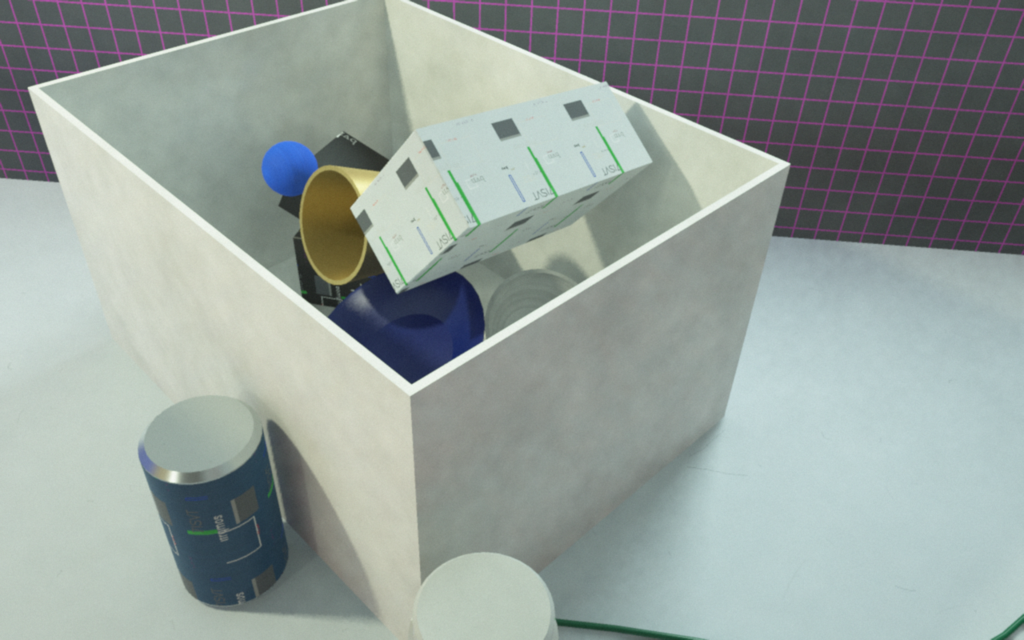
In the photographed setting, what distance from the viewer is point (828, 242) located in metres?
0.869

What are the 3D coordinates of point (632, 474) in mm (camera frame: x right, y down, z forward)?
(82, 105, 596)

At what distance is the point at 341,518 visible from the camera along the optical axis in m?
0.502

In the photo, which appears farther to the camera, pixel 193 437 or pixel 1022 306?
pixel 1022 306

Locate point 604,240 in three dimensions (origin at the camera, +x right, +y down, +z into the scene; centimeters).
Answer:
(7.2, -6.2, 68.1)

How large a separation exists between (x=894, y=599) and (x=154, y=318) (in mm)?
522

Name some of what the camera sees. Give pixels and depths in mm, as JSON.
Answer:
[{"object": "box", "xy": [496, 182], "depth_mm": 496}]

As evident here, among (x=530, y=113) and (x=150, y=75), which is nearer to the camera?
(x=530, y=113)

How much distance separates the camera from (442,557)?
1.504 ft

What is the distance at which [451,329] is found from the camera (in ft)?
1.979

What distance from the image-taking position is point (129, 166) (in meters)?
0.510

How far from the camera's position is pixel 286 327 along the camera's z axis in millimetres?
438

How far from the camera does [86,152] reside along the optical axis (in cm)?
55.2

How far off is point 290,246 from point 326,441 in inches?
15.05

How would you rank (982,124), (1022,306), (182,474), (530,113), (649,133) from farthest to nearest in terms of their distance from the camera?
1. (982,124)
2. (1022,306)
3. (649,133)
4. (530,113)
5. (182,474)

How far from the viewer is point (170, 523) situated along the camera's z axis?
19.22 inches

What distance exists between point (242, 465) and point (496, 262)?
14.76 inches

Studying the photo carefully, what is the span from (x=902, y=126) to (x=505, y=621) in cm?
84.6
